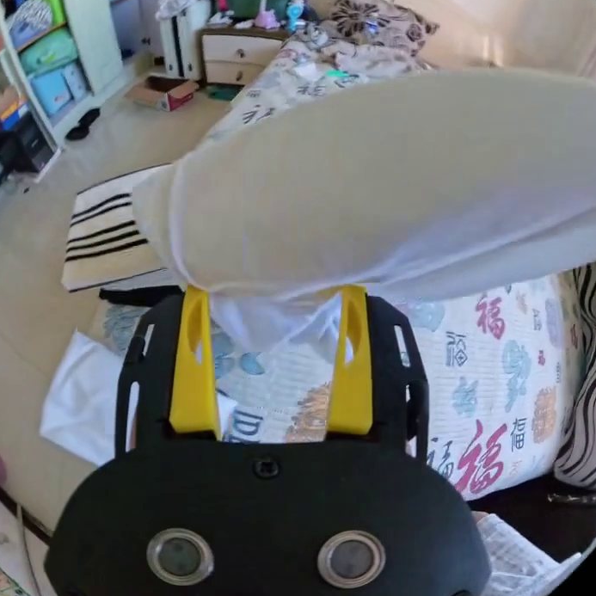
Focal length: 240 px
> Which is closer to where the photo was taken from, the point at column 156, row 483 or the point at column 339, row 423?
The point at column 156, row 483.
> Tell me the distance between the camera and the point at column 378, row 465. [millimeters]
50 mm.
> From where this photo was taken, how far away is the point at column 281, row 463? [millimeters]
50 mm.
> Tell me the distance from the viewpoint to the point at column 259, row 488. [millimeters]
44 mm.
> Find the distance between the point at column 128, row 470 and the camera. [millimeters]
41 mm.
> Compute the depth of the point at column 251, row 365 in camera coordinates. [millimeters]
284 mm.
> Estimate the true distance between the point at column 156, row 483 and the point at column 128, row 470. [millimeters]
8 mm.
